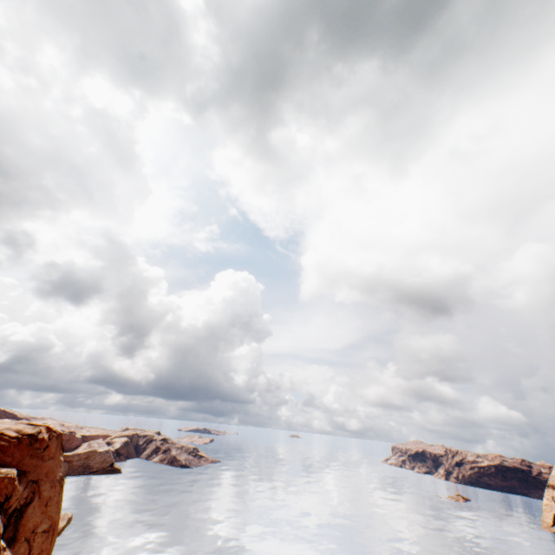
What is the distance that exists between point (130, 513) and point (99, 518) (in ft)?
21.7

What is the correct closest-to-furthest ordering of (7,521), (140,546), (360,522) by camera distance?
(7,521) → (140,546) → (360,522)

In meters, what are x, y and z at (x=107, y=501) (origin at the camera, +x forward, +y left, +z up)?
(70.94, 43.56, -57.30)

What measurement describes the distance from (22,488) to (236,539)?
142ft

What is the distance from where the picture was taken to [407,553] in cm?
5844

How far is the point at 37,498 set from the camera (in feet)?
120

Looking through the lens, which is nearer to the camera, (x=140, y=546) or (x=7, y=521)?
(x=7, y=521)

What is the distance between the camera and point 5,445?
34.7m

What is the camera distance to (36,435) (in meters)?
38.5

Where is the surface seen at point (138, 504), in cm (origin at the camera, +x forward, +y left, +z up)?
(7131, 3577, -5828)

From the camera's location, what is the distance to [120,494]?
3034 inches

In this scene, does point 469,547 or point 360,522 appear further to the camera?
point 360,522

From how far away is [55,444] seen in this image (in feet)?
137

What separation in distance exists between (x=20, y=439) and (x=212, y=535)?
44.2 m

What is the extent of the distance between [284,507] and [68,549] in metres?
53.4

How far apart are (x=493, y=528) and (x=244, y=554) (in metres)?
76.4

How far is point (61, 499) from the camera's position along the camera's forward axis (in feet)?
132

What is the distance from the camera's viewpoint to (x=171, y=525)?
61.1 m

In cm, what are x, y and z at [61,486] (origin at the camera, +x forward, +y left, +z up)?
(4109, 3204, -3088)

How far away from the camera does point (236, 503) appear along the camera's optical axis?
7931 centimetres

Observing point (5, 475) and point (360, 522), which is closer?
point (5, 475)

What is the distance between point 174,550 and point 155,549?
3398 millimetres

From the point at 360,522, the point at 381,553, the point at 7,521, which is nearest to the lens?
the point at 7,521
